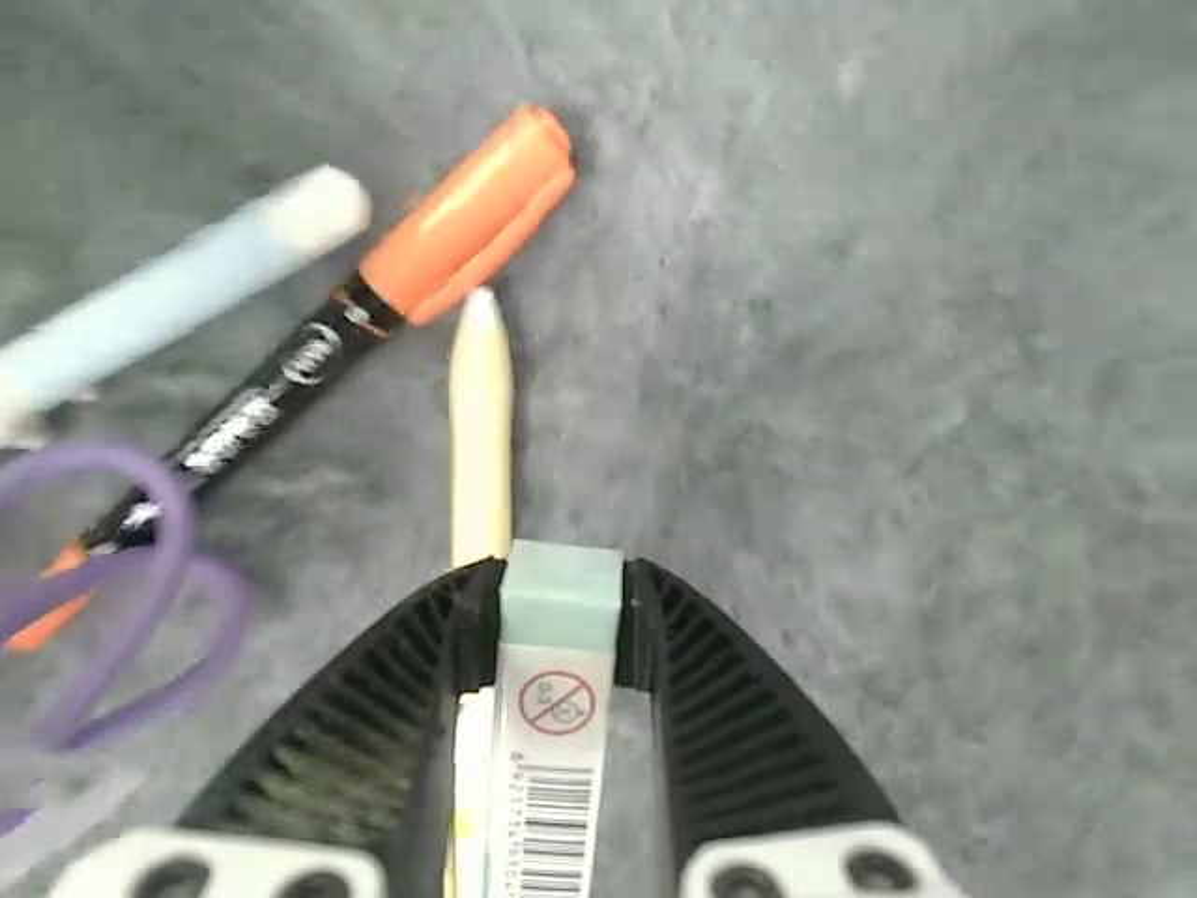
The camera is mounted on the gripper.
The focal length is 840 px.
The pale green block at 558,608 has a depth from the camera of 0.119 m.
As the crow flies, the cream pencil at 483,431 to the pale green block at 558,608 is 0.043 m.
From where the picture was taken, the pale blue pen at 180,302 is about 0.143 m away.
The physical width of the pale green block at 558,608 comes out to 0.017 m.
